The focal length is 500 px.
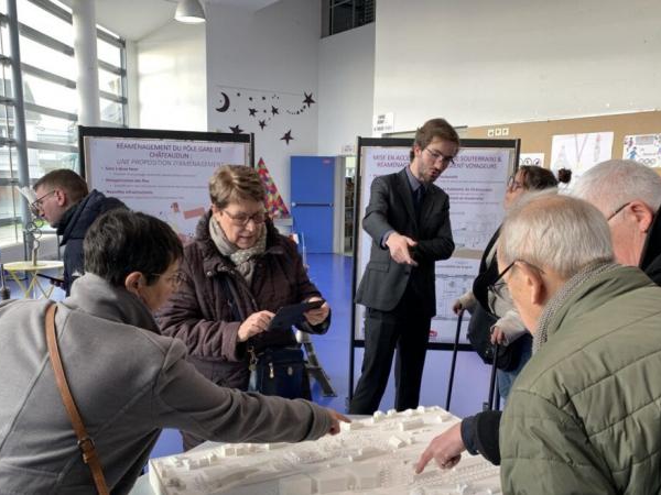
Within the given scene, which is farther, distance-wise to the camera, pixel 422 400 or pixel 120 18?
pixel 120 18

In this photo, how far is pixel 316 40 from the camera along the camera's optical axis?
9.61 metres

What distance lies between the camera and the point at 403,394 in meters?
2.58

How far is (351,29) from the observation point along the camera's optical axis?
9.04 metres

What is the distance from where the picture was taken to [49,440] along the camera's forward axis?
0.86 m

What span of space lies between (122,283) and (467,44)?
17.2 ft

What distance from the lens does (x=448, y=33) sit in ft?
18.1

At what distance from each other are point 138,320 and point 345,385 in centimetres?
276

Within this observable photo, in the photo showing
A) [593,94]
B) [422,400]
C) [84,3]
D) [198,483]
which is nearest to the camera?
[198,483]

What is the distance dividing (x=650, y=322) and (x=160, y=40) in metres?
10.2

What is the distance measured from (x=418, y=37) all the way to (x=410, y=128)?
3.38 ft

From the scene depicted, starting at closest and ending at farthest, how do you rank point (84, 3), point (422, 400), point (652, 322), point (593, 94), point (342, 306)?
point (652, 322) → point (422, 400) → point (593, 94) → point (342, 306) → point (84, 3)

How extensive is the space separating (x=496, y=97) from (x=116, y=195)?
155 inches

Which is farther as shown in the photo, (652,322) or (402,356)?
(402,356)

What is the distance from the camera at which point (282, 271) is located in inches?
71.1

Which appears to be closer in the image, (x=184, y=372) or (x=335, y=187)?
(x=184, y=372)

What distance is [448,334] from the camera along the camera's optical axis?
3461mm

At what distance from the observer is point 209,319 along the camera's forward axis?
1695 mm

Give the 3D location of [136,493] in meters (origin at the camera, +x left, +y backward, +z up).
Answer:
(0.48, -1.21, -0.61)

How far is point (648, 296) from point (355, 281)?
7.58ft

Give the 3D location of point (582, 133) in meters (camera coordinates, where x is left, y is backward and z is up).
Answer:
(-2.19, -4.39, 0.99)

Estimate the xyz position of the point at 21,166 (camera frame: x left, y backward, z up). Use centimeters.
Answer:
(430, -679, 113)

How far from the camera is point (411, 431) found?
1437mm
